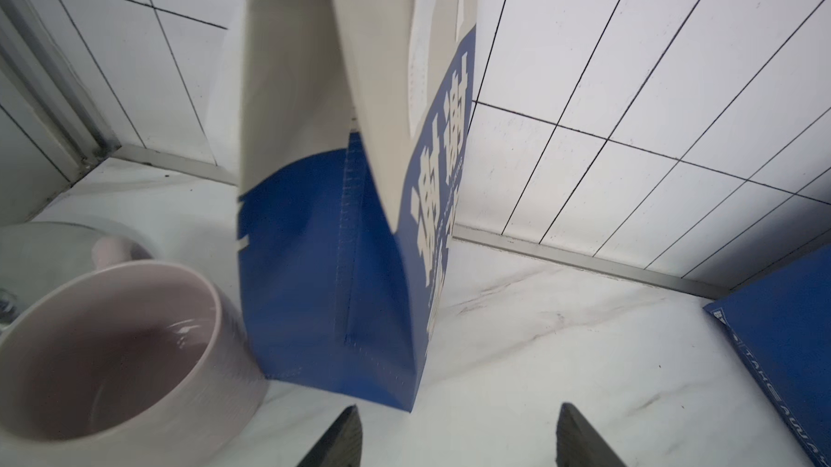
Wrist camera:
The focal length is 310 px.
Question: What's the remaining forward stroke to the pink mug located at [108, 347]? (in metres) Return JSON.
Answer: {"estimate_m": 0.080}

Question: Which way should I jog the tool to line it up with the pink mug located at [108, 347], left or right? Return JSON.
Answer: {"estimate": "left"}

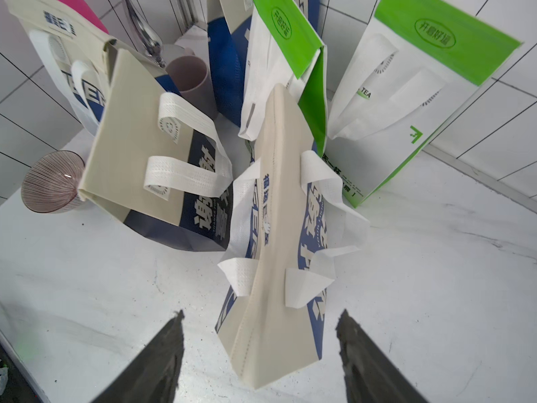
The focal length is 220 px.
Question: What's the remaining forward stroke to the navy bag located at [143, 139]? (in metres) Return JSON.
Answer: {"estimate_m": 0.134}

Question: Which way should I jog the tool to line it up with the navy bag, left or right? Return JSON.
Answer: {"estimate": "left"}

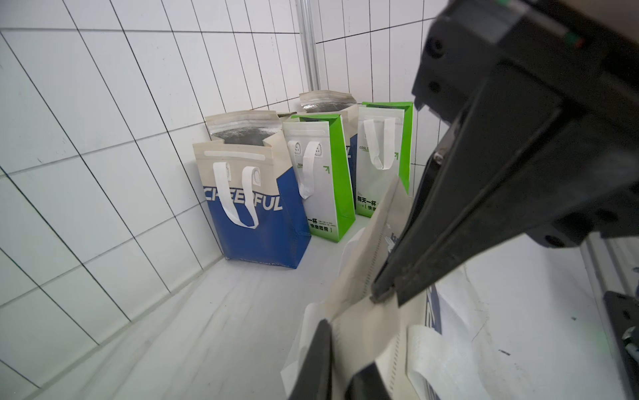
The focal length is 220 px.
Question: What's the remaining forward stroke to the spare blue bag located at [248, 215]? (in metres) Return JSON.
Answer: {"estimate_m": 0.329}

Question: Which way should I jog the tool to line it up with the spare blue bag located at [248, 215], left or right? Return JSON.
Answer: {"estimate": "left"}

